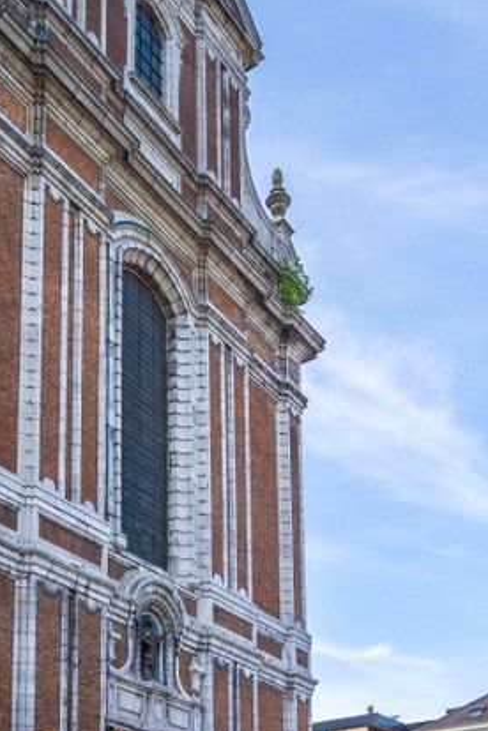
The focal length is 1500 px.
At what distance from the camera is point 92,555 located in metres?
26.9

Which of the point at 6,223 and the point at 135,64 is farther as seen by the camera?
the point at 135,64

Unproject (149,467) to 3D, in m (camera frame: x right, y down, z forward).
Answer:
(-1.96, 2.08, 31.16)

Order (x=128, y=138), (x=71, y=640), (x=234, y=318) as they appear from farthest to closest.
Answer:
(x=234, y=318) > (x=128, y=138) > (x=71, y=640)

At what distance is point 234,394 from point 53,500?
9936 millimetres

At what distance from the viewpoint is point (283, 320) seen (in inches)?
1508

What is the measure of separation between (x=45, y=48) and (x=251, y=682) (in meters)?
14.7

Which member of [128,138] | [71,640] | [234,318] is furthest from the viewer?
[234,318]

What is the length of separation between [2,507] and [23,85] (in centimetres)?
809

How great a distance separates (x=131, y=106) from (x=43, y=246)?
19.0 feet

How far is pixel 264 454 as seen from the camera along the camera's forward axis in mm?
36709

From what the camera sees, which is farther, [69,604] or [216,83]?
[216,83]

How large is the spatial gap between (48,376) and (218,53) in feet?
46.6

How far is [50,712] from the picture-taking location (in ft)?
81.0

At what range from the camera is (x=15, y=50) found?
27133 millimetres

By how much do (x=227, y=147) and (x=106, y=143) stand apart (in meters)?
8.10

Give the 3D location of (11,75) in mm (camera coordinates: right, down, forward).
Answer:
(-4280, -5359, 27124)

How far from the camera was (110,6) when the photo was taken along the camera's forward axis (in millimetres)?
31972

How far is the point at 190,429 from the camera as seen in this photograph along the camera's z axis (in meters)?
32.3

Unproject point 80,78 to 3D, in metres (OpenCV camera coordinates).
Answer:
(-3.22, -5.67, 29.14)

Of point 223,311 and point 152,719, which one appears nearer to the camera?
point 152,719

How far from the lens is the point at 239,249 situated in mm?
36169

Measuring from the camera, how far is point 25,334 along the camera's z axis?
1027 inches
